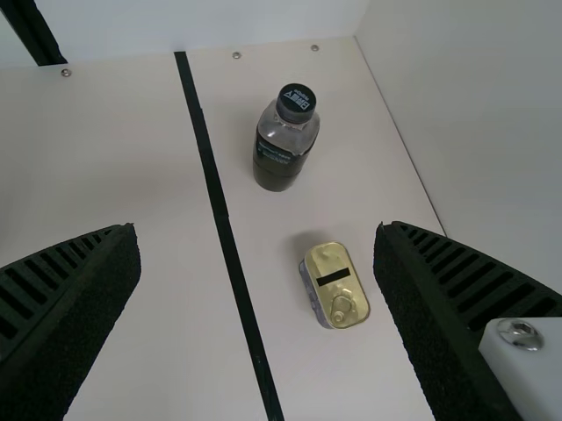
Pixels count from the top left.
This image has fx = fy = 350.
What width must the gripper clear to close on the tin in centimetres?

About 6.2cm

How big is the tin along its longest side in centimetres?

About 9.9cm

